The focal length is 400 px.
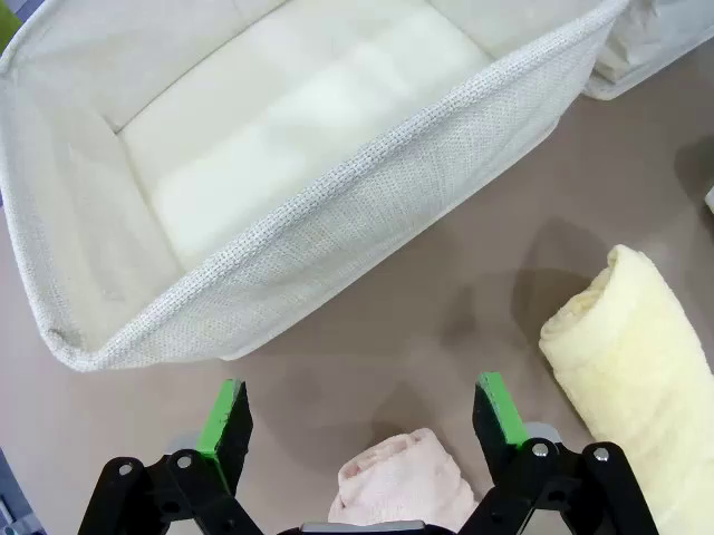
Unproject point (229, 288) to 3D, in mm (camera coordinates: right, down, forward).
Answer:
(-40, 4, 124)

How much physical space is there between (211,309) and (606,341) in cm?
16.7

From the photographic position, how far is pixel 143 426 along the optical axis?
0.252 m

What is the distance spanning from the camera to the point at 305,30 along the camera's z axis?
0.262m

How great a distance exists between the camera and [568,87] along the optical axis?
0.148m

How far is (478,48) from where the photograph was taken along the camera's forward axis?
0.244m

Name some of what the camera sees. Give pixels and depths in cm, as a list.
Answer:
- pink towel [402, 485]: 16.7 cm
- yellow towel [636, 369]: 15.5 cm

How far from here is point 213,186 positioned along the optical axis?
25.6 centimetres

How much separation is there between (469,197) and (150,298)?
0.649 ft

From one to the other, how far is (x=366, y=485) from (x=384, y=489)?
0.010 metres

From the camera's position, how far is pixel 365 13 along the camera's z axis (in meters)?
0.258

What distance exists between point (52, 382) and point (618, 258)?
407 millimetres

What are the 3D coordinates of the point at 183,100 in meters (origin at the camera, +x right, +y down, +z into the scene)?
(-0.131, -0.131, 0.268)

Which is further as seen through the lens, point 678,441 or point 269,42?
point 269,42

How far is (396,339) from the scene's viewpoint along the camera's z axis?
0.238 meters

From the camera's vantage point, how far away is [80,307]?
148 millimetres

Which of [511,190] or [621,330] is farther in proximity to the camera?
[511,190]
